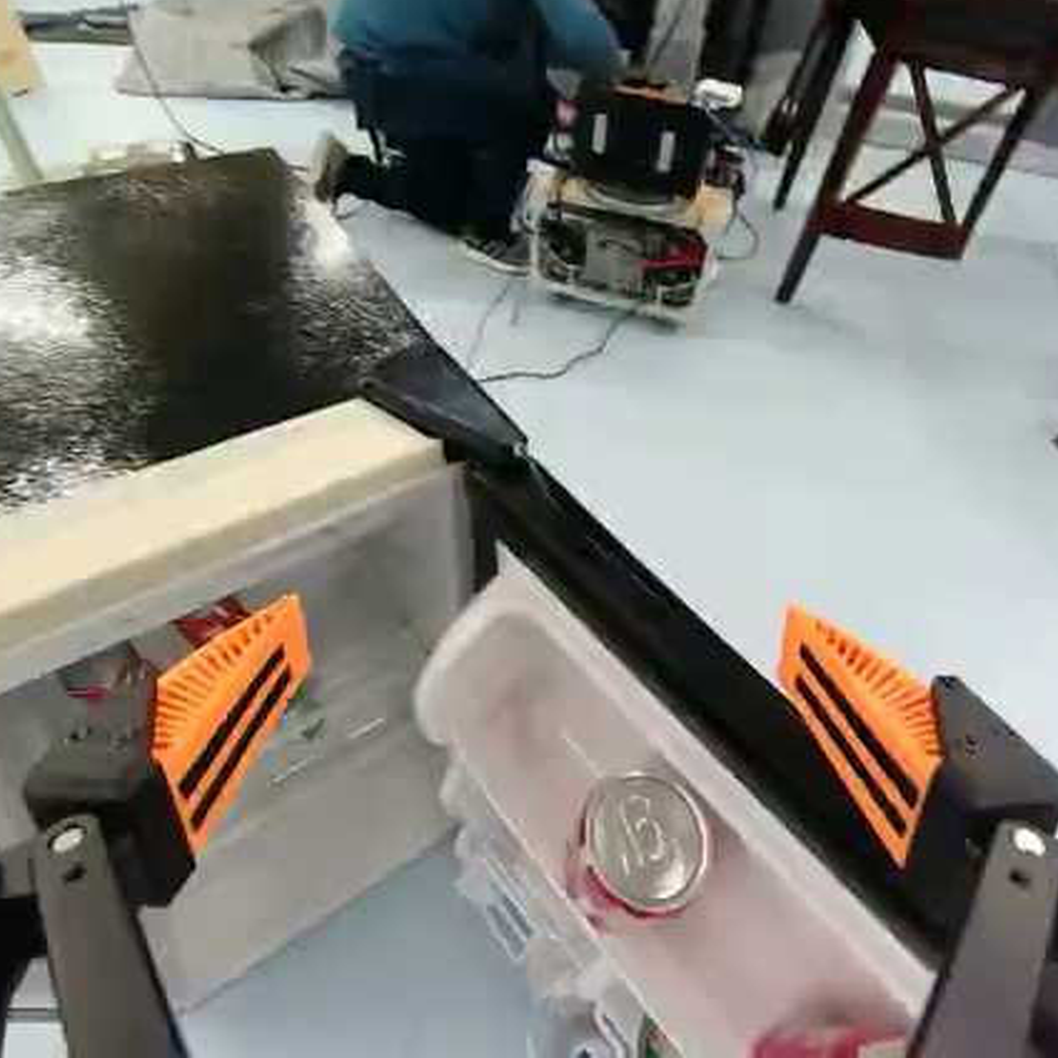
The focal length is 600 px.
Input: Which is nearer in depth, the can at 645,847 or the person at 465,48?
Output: The can is closer to the camera.
